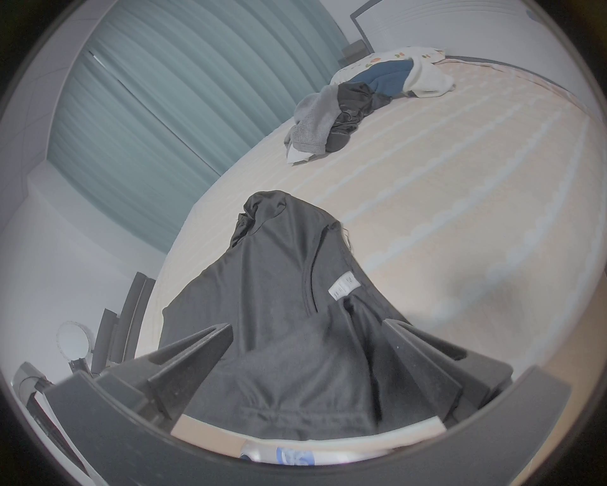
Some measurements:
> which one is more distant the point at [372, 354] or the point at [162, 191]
point at [162, 191]
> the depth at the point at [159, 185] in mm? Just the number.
1459
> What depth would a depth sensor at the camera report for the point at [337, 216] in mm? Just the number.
227
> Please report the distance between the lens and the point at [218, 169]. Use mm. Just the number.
1483
